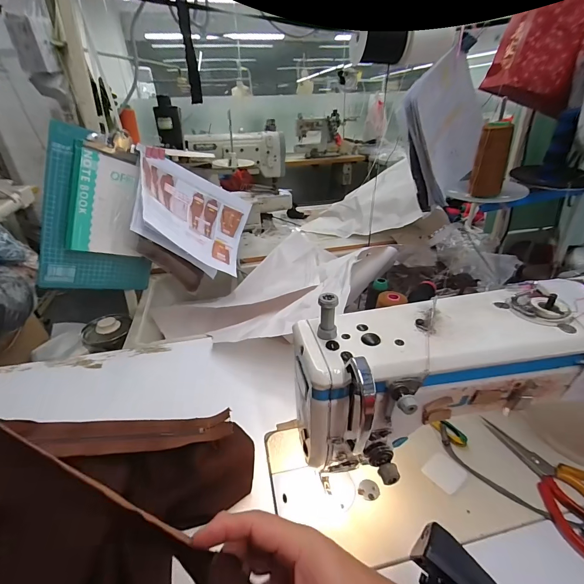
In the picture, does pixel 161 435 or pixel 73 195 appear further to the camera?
pixel 73 195

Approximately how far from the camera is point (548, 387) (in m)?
0.294

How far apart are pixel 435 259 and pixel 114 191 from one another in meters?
0.929

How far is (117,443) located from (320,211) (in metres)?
1.240

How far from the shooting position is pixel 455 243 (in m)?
1.007

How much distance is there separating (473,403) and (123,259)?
712mm

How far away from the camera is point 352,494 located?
383 mm

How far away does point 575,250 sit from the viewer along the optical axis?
114.0cm

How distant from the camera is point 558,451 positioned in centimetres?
41.7

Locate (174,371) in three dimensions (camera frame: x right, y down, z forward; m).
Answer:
(-0.211, 0.142, 0.574)

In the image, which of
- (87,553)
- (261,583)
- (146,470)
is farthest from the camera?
(146,470)

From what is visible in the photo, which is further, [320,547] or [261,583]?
[261,583]

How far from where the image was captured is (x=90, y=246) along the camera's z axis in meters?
0.644

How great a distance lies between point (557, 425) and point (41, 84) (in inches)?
47.15

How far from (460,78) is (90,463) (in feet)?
3.160

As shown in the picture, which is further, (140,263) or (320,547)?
(140,263)

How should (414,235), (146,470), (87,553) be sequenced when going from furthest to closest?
(414,235), (146,470), (87,553)

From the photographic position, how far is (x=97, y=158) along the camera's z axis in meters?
0.619

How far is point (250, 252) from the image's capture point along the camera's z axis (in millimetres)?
1069

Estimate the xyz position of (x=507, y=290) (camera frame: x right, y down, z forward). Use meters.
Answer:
(0.236, -0.001, 0.350)

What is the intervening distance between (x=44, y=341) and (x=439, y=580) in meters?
2.080

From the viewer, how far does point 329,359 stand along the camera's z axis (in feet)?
0.865

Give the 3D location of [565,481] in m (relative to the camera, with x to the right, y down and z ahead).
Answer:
(0.327, 0.227, 0.382)
